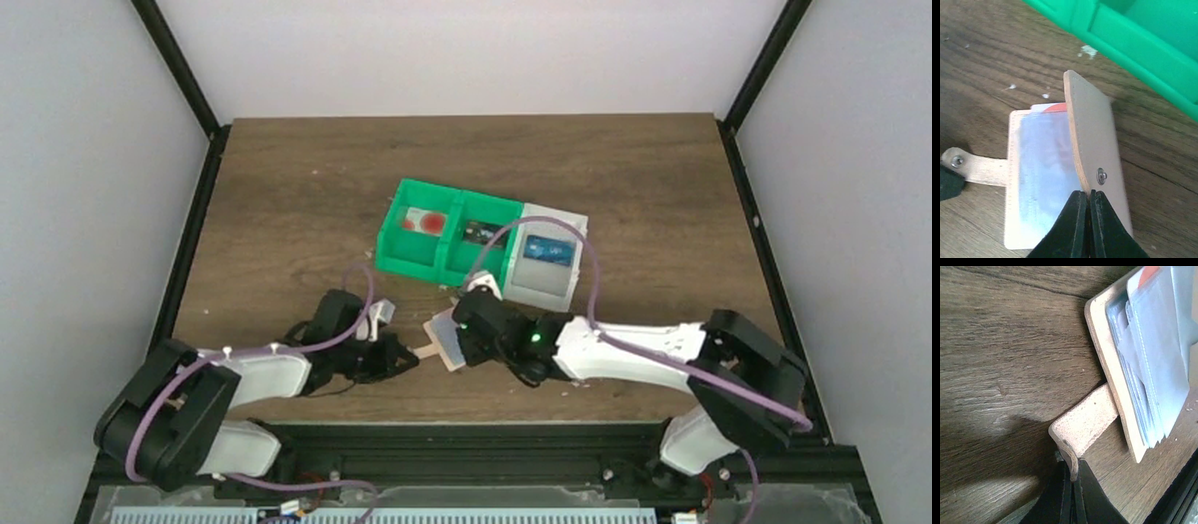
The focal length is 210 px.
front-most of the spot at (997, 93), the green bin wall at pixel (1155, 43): the green bin wall at pixel (1155, 43)
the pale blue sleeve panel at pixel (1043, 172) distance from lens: 6.3 inches
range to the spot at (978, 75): 8.0 inches
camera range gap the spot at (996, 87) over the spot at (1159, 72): 2.5 inches
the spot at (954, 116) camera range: 7.7 inches
